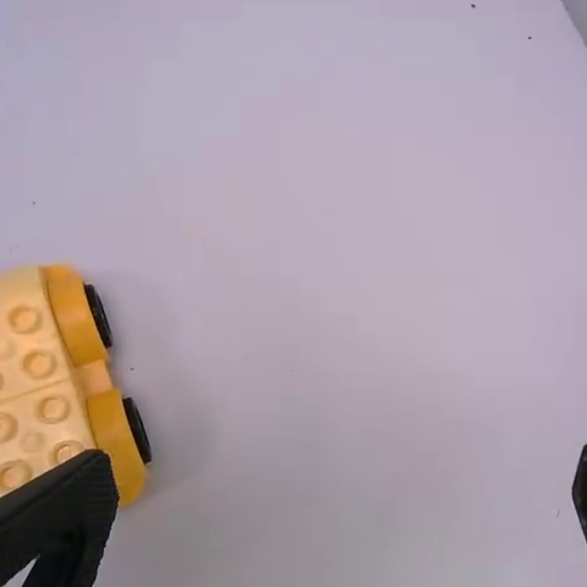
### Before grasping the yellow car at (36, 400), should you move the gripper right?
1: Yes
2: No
2

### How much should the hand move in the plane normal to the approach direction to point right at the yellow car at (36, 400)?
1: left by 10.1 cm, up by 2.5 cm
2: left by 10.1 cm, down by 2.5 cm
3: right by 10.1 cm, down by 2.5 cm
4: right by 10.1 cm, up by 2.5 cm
2

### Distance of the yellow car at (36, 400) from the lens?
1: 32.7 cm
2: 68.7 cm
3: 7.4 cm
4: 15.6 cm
4

